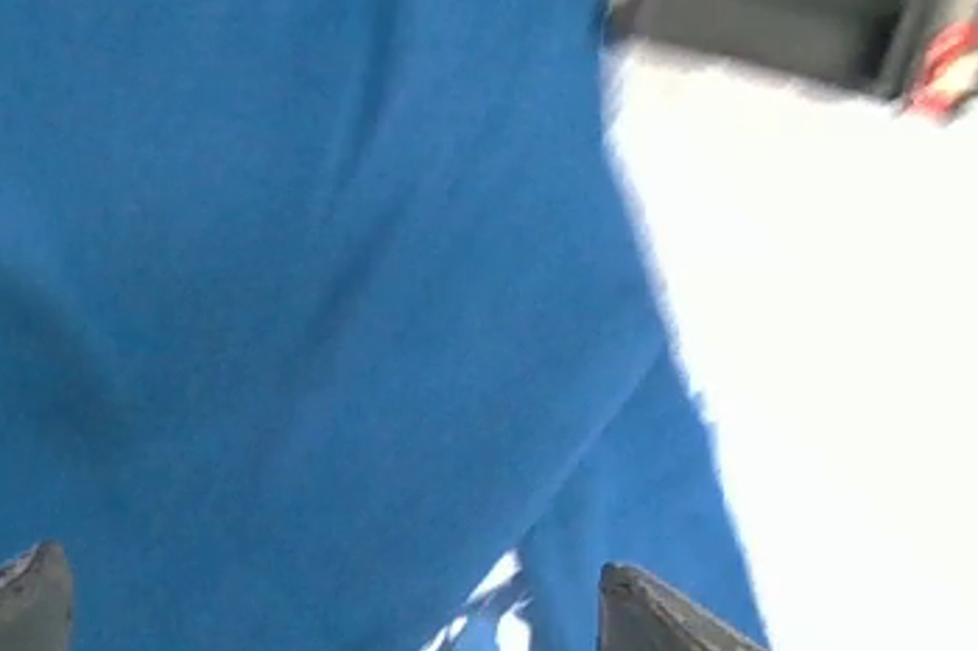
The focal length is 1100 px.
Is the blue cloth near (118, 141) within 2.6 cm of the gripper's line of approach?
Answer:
no
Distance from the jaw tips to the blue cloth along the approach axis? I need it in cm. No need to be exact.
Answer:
14
